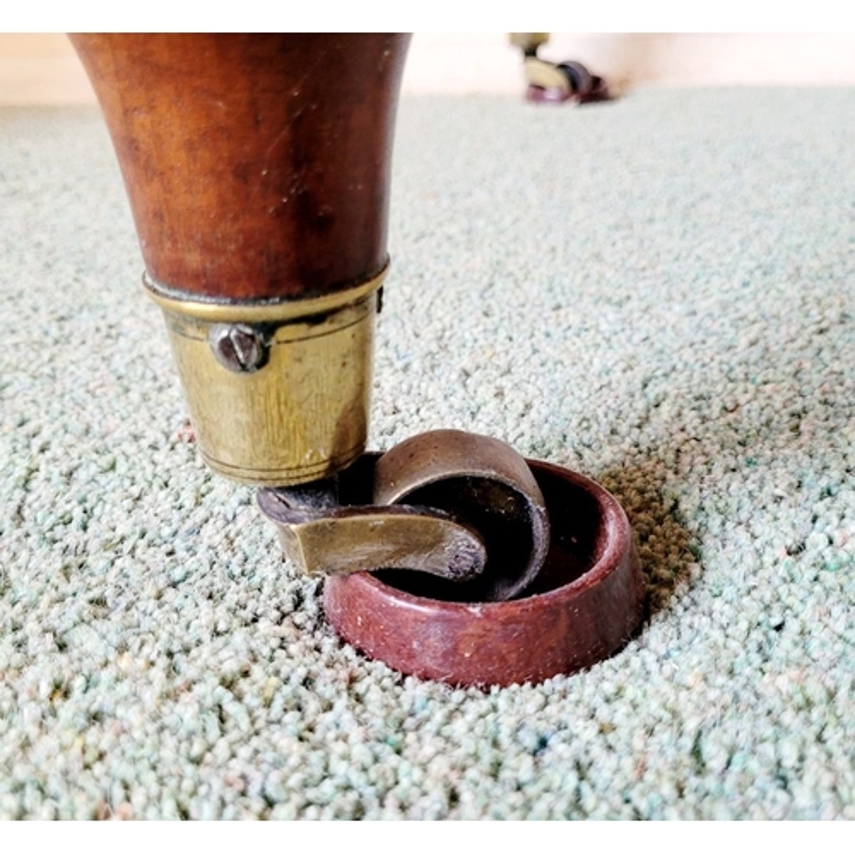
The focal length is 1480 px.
[request] Where along the depth axis is the metal screw seen at (238, 346), counting from the camera?
[reply] The image puts the metal screw seen at (238, 346) at a depth of 22.8 cm.
[request] Along the viewing direction, how far away is the brass ferrule seen at (276, 380)?
[reply] From where the picture was taken, the brass ferrule seen at (276, 380) is about 23.4 cm away.
[request] Estimate depth: the surface at (194, 525).
[reply] From the viewpoint of this photo, the surface at (194, 525) is 30.4 cm away.
[request] the depth at the surface at (289, 507)?
[reply] The surface at (289, 507) is at a depth of 25.6 cm.
[request] is the camera less than 9.6 cm away from the surface at (216, 395)
Write 1 for yes and 0 for no.
[reply] 0
